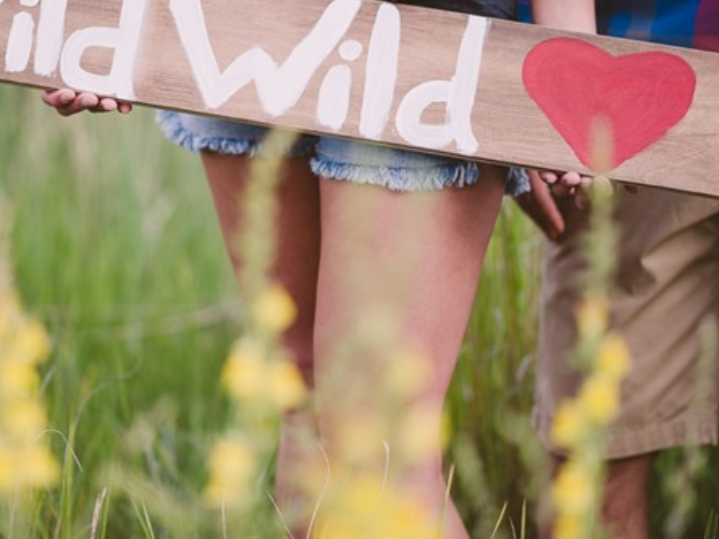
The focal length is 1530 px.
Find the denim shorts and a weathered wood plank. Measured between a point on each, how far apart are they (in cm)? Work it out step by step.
Denim shorts: pixel (335, 155), depth ~ 153.3 cm
Weathered wood plank: pixel (278, 50), depth ~ 155.4 cm
Gap in the image plane ~ 12.1 cm
Depth gap = 155.4 - 153.3 = 2.1 cm
Distance = sqrt(gap in the image plane**2 + depth gap**2) = sqrt(12.1**2 + 2.1**2) = 12.3 cm
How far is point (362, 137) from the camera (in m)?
1.512
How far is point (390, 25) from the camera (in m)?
1.533
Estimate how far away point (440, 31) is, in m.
1.529
